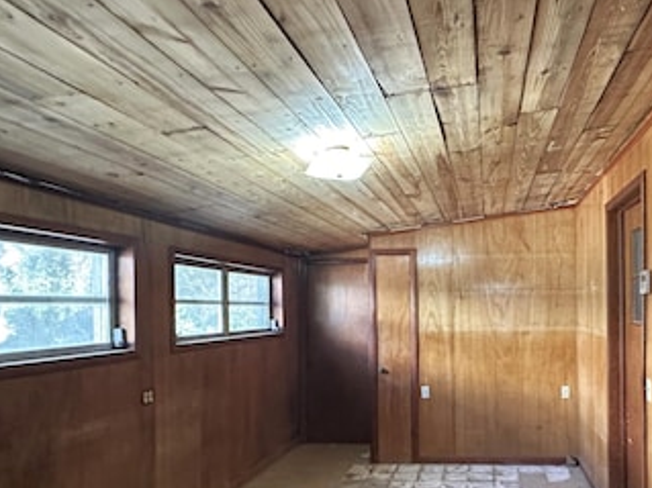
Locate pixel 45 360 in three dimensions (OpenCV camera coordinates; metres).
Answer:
(-1.29, 0.59, 2.93)

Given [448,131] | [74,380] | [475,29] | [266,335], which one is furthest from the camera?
[266,335]

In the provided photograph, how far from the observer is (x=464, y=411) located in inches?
184

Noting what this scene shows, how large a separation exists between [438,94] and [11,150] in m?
1.66

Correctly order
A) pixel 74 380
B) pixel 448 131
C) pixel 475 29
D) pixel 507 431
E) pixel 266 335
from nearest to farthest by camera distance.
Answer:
pixel 475 29 → pixel 448 131 → pixel 74 380 → pixel 507 431 → pixel 266 335

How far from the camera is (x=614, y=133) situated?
2.49 meters

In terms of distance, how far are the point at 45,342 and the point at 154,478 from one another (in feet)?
3.74

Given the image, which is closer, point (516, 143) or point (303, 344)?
point (516, 143)

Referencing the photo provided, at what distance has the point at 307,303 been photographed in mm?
6131

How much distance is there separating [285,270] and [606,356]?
3.46m

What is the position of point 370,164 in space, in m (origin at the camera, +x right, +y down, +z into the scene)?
(0.25, -0.39, 2.78)

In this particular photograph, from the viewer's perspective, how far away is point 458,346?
477 centimetres

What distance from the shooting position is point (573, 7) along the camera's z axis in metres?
1.36

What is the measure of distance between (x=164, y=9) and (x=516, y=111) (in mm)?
1322

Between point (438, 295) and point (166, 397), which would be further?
point (438, 295)

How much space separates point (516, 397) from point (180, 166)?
343cm

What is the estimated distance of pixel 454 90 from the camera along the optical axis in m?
1.91

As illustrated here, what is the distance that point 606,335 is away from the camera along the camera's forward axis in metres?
3.26

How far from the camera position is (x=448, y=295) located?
15.9ft

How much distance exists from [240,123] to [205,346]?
2.48 meters

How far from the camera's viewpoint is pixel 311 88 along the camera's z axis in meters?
1.86

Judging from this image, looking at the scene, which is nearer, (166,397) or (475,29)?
(475,29)

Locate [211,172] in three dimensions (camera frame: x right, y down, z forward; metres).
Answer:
(-0.50, -0.32, 2.84)
